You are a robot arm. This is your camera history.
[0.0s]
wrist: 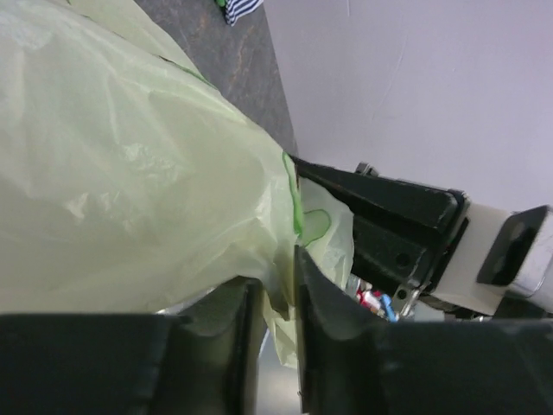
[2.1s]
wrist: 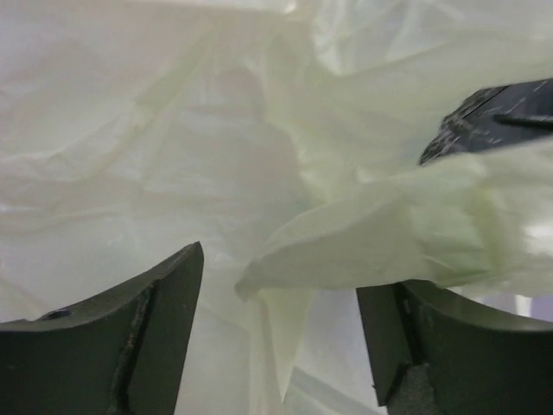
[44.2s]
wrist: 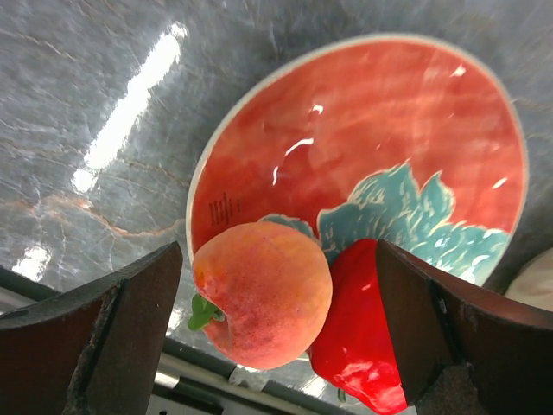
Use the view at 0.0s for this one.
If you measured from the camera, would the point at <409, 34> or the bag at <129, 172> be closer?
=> the bag at <129, 172>
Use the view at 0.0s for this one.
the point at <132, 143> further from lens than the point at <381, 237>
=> nope
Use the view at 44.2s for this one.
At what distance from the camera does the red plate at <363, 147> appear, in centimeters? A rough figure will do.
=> about 20 centimeters
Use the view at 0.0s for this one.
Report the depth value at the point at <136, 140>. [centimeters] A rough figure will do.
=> about 14 centimeters
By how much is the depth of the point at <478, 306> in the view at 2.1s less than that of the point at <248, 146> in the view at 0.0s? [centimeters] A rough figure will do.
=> 6 centimeters
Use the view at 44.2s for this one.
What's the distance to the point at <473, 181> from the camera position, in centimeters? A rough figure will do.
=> about 22 centimeters
